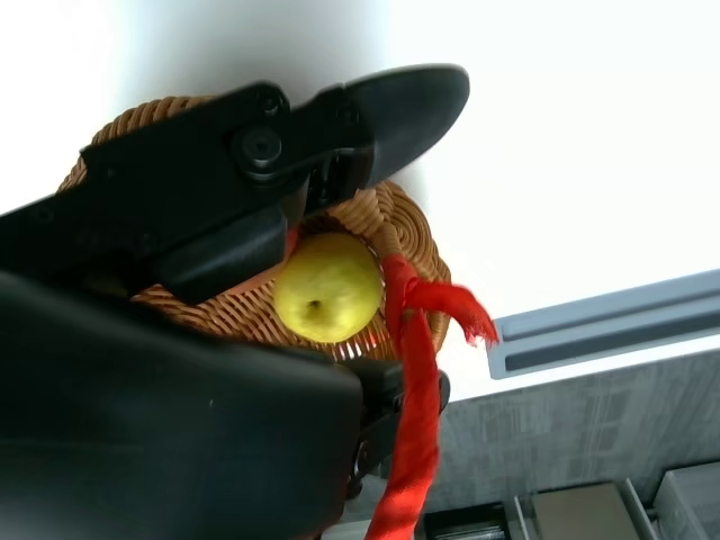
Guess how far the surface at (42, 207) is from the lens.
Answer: 2.5 inches
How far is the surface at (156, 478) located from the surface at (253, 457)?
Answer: 0.5 inches
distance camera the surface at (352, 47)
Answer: 8.1 inches
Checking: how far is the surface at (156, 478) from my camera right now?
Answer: 2.1 inches
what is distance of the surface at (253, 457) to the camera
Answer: 2.5 inches
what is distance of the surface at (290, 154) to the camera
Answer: 2.9 inches
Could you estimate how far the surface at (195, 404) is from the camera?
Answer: 2.3 inches
